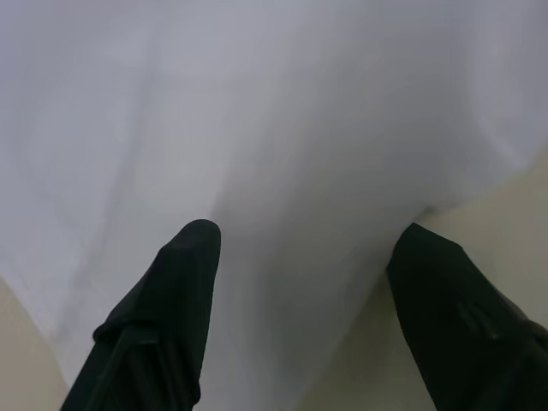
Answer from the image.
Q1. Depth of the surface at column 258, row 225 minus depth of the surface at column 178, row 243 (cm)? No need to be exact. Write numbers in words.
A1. two centimetres

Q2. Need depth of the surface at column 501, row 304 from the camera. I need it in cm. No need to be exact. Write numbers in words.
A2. six centimetres

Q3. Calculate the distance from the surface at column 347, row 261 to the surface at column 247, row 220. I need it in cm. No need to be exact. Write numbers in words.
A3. three centimetres

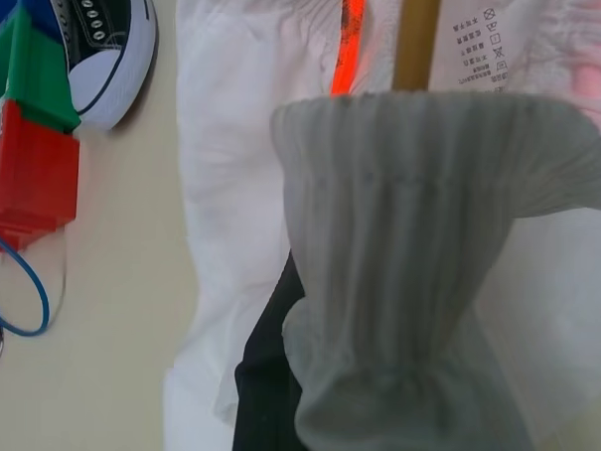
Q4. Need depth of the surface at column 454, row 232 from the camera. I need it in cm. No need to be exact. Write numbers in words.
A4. six centimetres

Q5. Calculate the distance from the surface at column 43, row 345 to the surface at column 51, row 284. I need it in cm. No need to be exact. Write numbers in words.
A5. six centimetres

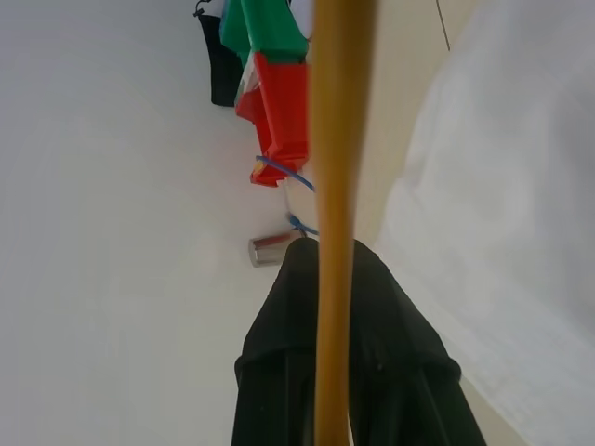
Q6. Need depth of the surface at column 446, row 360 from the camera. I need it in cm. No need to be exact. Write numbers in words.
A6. six centimetres

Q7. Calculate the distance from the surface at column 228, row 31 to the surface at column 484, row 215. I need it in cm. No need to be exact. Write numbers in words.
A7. forty-nine centimetres

